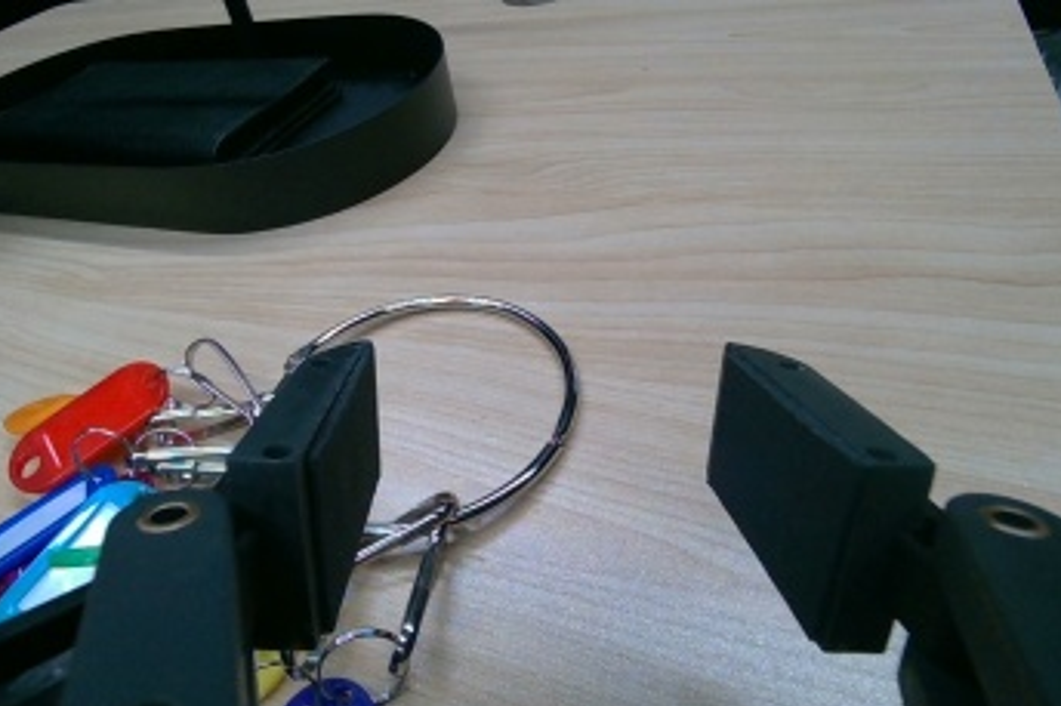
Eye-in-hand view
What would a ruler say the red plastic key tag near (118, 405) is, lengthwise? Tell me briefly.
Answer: 0.048 meters.
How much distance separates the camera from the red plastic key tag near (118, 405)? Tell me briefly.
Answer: The red plastic key tag near (118, 405) sits about 0.183 meters away.
